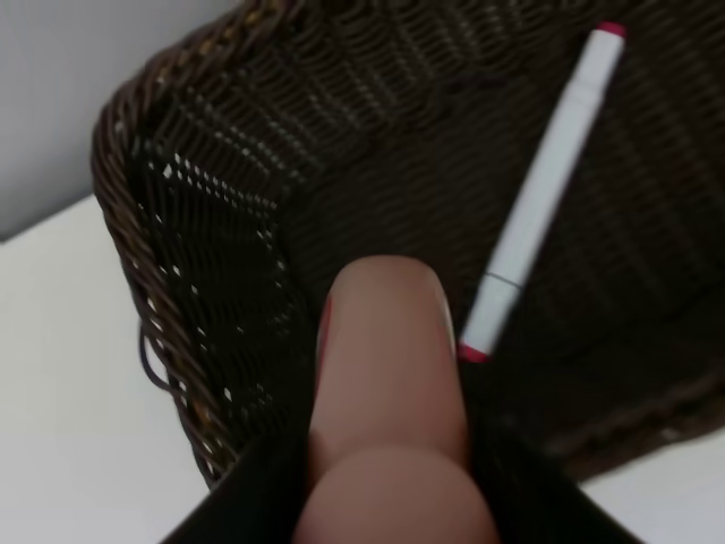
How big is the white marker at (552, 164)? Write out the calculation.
Actual span ≈ 15.7 cm
Edge pixels: (469, 361), (613, 23)
Span in the image = √((613 − 469)² + (361 − 23)²) = 367 px
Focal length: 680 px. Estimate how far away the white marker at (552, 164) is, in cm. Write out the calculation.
Depth = focal length × actual span / span in the image = 680 × 15.7 / 367 = 29.1 cm
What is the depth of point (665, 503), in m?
0.29
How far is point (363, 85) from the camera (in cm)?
29.8
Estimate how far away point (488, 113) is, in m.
0.32
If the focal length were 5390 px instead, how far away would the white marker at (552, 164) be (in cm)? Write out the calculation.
Depth = focal length × actual span / span in the image = 5390 × 15.7 / 367 = 230.6 cm
